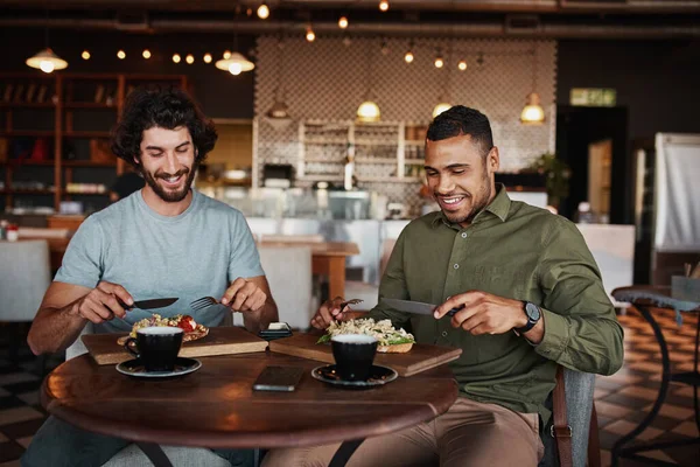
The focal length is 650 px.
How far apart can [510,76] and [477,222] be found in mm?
8691

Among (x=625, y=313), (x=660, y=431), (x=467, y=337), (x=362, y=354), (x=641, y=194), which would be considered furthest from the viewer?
(x=641, y=194)

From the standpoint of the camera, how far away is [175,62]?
32.1 feet

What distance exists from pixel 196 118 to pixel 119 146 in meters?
0.30

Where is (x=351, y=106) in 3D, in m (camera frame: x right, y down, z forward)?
(0.03, -1.98, 10.14)

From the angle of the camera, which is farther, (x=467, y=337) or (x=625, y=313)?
(x=625, y=313)

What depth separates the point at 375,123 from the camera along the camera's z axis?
10.1 meters

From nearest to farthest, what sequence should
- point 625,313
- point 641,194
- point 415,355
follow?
1. point 415,355
2. point 625,313
3. point 641,194

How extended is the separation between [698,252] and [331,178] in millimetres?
5428

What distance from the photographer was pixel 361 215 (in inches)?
314

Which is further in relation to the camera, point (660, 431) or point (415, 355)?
point (660, 431)

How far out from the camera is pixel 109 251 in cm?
207

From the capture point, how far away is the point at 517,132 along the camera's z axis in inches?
398

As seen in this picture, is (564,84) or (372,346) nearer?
(372,346)

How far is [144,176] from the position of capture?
2180 millimetres

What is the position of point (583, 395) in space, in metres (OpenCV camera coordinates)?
(0.64, 0.44, 1.78)

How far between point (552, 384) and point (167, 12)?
8451mm

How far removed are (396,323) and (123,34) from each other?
9380 mm

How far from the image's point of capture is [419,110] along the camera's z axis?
10156mm

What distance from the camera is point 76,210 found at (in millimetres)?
8727

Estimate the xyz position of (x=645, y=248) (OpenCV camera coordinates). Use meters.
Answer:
(4.31, 0.21, 9.45)

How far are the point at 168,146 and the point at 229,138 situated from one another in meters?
9.58

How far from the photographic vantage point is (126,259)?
2.07 m
